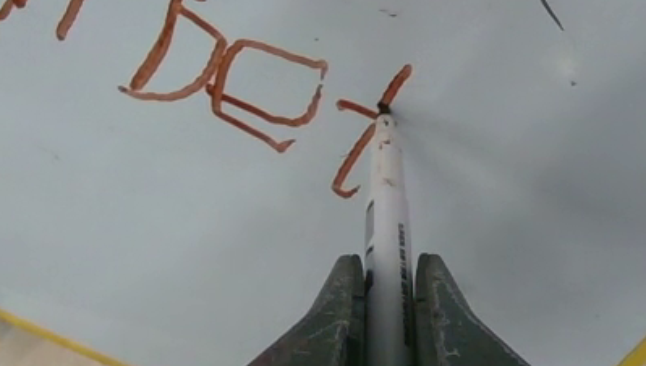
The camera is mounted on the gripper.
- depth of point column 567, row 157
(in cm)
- Roughly 17.4 cm.
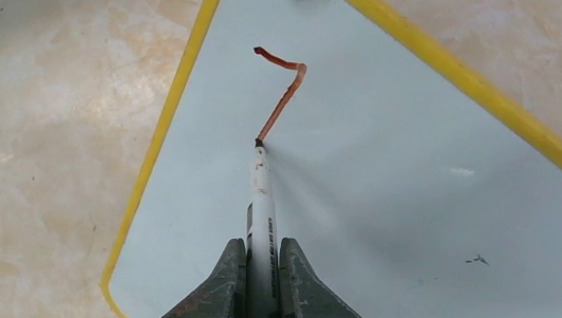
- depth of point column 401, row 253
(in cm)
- Roughly 18.0 cm.
